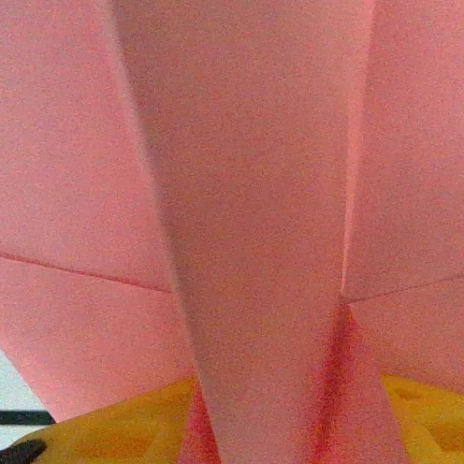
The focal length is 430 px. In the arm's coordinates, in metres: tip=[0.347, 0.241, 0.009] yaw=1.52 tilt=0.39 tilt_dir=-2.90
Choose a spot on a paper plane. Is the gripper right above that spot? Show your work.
Paper plane: pixel (258, 192)
Where the gripper would land: (288, 396)
Error right in the picture ~ -0.004 m
Error up in the picture ~ 0.044 m
Picture right, in the arm's axes = (cos(yaw), sin(yaw)) = (cos(1.52), sin(1.52)) = (0.051, 0.999)
Picture up, in the arm's axes = (-sin(yaw), cos(yaw)) = (-0.999, 0.051)
Move = error right * picture right + error up * picture up = -0.004 * (0.051, 0.999) + 0.044 * (-0.999, 0.051) = (-0.044, -0.002) m
Target = tip + move = (0.347, 0.241) + (-0.044, -0.002) = (0.303, 0.239) m
Length of the move = sqrt((-0.044)**2 + (-0.002)**2) = 0.044 m
Lined up (within 0.02 m)? 0.044 >= 0.02, so no
